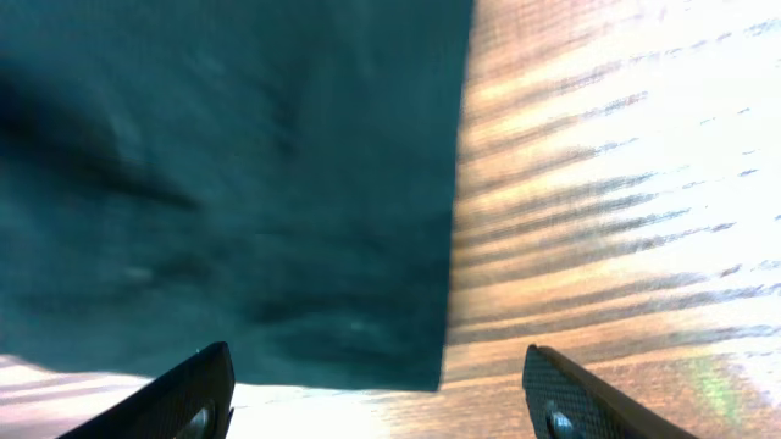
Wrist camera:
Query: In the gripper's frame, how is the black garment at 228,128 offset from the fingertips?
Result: left by 3.8 cm, up by 5.1 cm, forward by 2.3 cm
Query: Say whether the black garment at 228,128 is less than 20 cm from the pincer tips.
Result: yep
